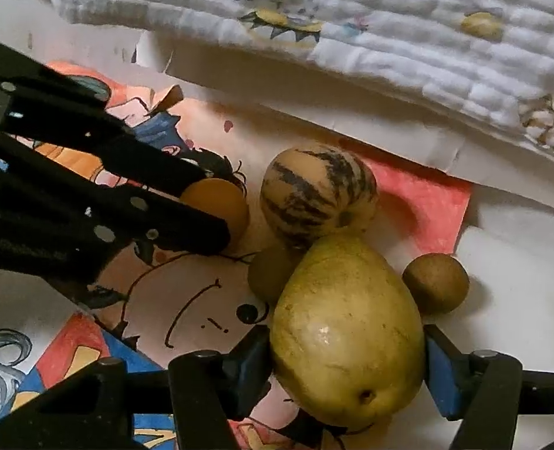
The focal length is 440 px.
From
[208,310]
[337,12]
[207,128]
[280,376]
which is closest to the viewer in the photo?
[280,376]

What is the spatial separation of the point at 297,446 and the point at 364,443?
0.080ft

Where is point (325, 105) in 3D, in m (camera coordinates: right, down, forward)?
(0.023, -0.059, 0.212)

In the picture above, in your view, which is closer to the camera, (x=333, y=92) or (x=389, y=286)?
(x=389, y=286)

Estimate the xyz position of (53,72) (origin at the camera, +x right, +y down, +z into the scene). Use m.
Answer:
(-0.110, -0.072, 0.184)

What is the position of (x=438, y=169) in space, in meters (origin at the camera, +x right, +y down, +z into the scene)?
(0.084, -0.029, 0.219)

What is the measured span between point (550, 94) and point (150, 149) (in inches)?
6.86

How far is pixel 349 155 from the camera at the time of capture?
193 mm

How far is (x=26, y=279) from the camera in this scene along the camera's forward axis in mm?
196

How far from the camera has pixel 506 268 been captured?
0.660ft

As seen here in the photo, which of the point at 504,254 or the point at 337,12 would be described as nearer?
the point at 337,12

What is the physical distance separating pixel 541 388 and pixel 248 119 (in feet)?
0.740

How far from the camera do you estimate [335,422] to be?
0.392 feet

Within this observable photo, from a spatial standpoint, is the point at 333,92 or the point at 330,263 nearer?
the point at 330,263

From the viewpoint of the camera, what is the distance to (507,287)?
0.193m

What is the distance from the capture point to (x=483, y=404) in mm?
68

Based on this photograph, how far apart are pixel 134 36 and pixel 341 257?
236mm

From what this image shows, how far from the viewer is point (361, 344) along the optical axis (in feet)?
0.374

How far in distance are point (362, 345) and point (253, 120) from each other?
181 mm

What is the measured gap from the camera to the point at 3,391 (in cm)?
15.2

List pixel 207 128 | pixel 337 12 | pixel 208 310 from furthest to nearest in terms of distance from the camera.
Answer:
pixel 207 128
pixel 208 310
pixel 337 12

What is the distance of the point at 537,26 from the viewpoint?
13.0cm

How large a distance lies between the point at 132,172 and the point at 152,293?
0.182 ft
